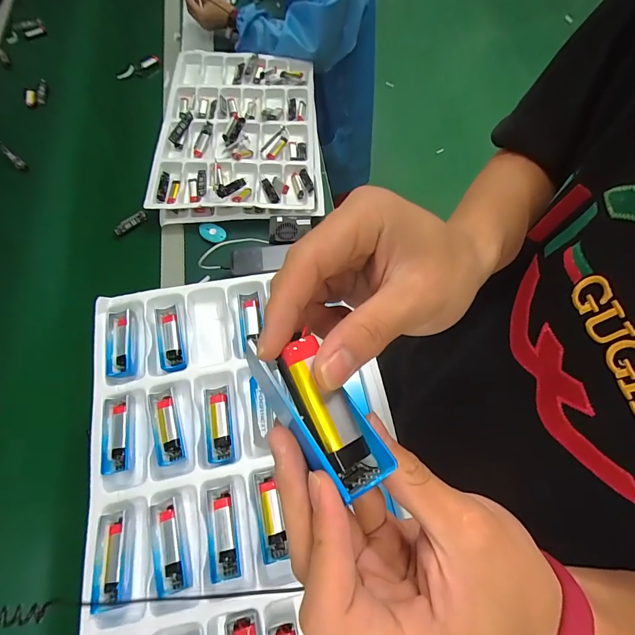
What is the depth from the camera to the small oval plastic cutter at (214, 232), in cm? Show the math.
Opposite edges: (198, 227), (226, 238)
Real size parallel to the image plane ≈ 5.7 cm
Size in the image = √((226 − 198)² + (238 − 227)²) = 30 px
Focal length ≈ 370 px
Distance = focal length × real size ÷ size in the image = 370 × 5.7 ÷ 30 = 70.3 cm
